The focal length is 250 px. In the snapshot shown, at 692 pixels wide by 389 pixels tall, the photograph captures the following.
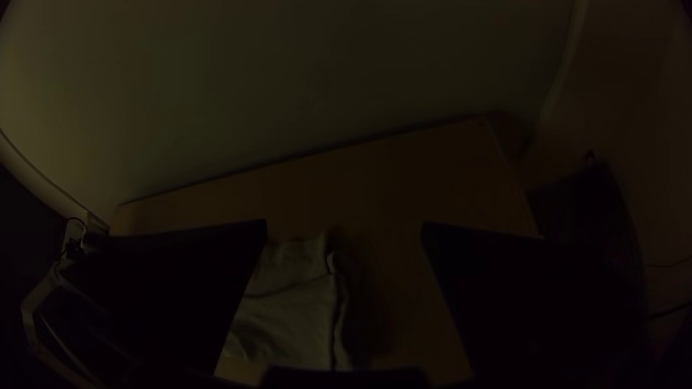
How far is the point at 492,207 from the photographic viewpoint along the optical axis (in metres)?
0.35

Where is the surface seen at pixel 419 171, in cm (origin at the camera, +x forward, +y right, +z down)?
(42.6, 13.3, 1.3)

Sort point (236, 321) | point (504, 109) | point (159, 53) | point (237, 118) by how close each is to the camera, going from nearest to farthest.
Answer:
point (159, 53)
point (236, 321)
point (237, 118)
point (504, 109)

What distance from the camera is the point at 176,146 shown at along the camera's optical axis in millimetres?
463

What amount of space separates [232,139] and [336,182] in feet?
0.78

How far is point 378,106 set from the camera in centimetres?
47.0

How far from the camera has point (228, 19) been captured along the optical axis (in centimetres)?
27.7

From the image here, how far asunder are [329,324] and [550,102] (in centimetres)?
76.0

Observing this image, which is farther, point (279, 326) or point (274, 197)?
point (274, 197)

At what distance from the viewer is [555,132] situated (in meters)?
0.58

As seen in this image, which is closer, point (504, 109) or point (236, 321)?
point (236, 321)

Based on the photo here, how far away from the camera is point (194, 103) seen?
384 millimetres

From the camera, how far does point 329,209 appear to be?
43.0cm

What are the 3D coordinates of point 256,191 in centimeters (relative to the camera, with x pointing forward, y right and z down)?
(49.0, -18.2, 5.7)

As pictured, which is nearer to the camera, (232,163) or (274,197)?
(274,197)

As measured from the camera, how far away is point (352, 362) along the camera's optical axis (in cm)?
27.7

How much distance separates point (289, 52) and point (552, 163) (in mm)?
1016

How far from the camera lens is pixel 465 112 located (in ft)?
1.67

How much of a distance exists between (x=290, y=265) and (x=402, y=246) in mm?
189

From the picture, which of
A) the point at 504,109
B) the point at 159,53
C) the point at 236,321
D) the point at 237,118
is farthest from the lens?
the point at 504,109

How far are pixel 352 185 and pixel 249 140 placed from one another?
0.777 feet

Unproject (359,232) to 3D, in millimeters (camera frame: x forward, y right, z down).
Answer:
(395, 24, 111)

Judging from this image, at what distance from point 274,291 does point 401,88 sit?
42.5cm
